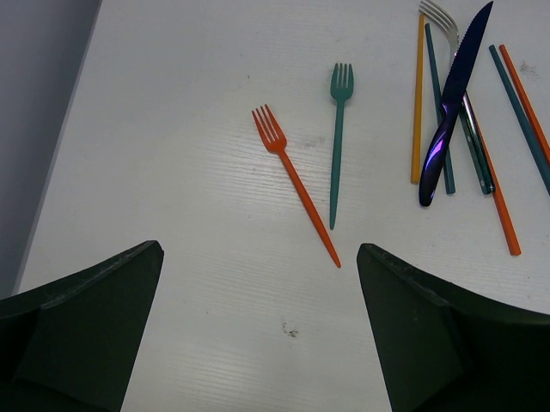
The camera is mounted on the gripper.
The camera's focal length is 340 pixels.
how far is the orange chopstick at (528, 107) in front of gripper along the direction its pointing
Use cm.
20.7 centimetres

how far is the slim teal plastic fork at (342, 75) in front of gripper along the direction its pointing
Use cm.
24.4 centimetres

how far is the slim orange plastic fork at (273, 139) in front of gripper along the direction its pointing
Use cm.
19.1 centimetres

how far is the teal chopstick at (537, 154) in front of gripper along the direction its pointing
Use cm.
16.4 centimetres

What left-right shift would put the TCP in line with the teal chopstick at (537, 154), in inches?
right: 10.2 inches

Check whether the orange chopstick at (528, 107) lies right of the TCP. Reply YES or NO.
YES

